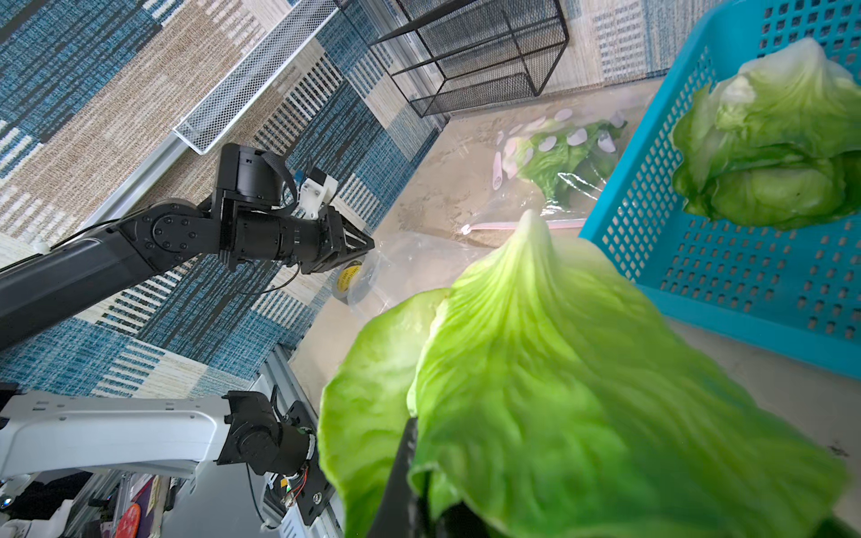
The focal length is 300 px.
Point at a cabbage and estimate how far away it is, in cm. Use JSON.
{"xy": [778, 118], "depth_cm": 25.0}
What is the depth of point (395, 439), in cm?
11.0
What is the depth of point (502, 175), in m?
0.51
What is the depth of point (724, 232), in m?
0.31
